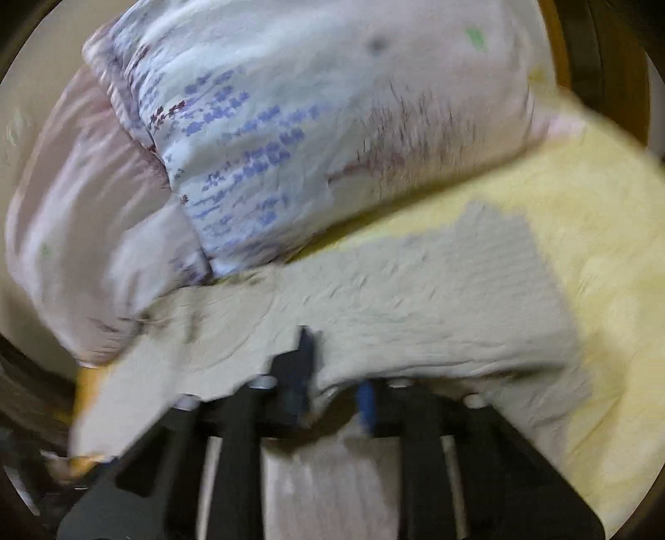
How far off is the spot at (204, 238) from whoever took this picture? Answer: 20.7 centimeters, roughly.
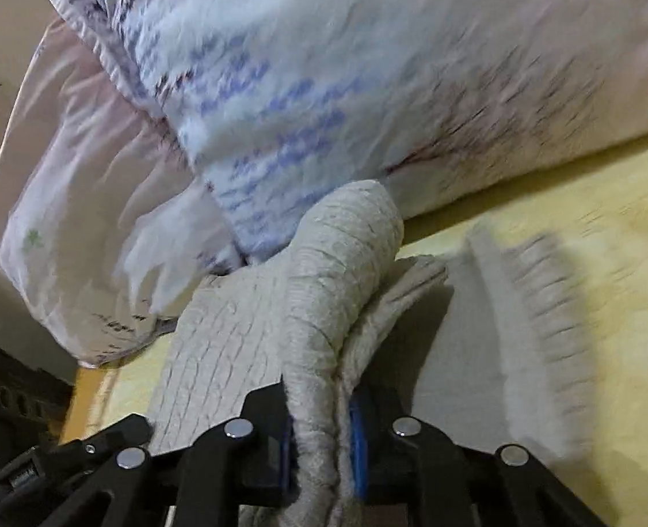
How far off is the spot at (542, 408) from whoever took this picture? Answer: 9.8 centimeters, roughly.
